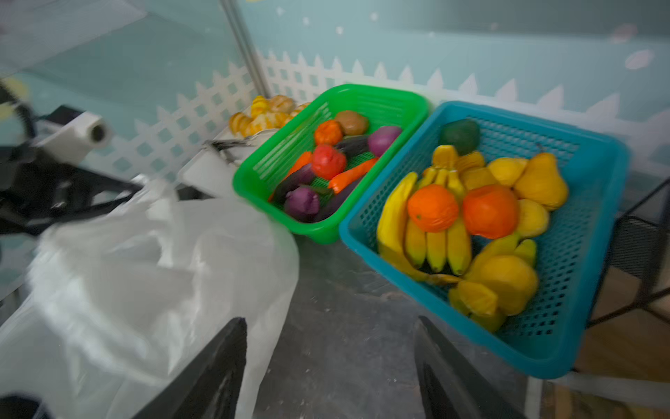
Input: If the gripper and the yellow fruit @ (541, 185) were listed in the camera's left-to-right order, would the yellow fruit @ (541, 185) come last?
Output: Yes.
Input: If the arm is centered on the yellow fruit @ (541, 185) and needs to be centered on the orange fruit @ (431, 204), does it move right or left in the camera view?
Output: Left.
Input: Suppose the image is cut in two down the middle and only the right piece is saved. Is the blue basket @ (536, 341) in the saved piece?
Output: Yes.
